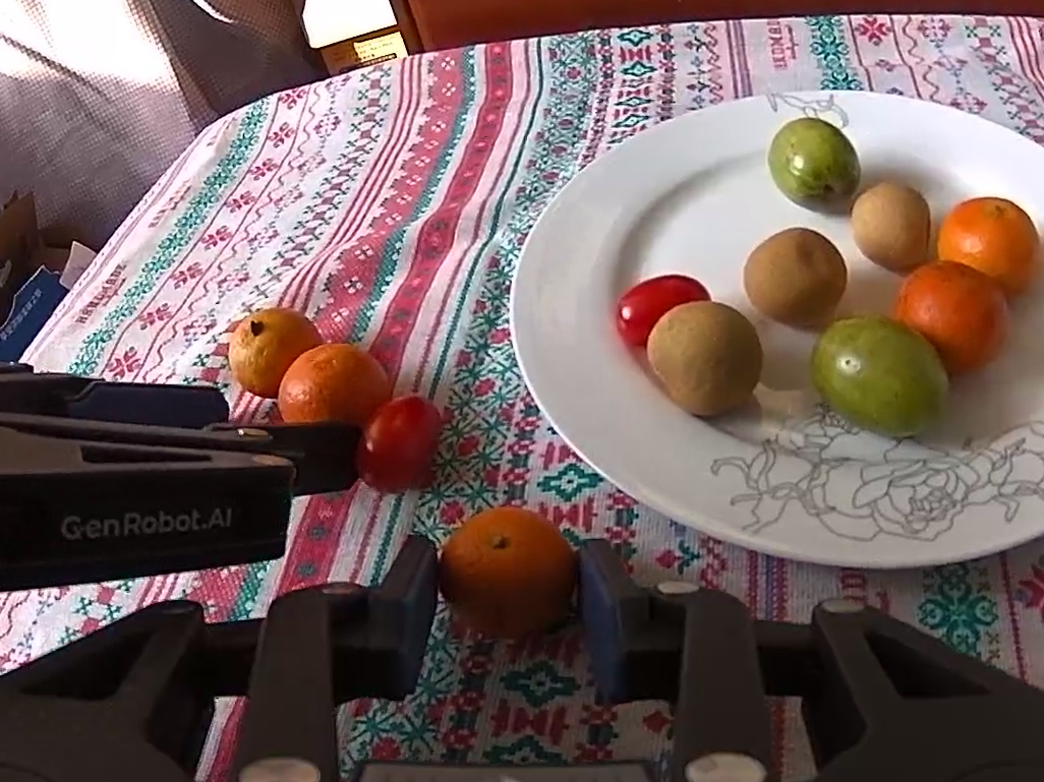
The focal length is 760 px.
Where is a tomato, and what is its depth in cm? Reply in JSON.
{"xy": [655, 296], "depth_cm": 20.2}
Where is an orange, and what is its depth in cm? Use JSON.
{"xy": [509, 572], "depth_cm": 13.4}
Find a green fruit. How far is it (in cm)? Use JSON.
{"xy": [876, 369], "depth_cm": 15.8}
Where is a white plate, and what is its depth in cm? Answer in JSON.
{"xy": [1040, 433], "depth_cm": 15.0}
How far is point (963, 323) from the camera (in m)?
0.160
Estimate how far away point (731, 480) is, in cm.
16.7
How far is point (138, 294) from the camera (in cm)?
32.1
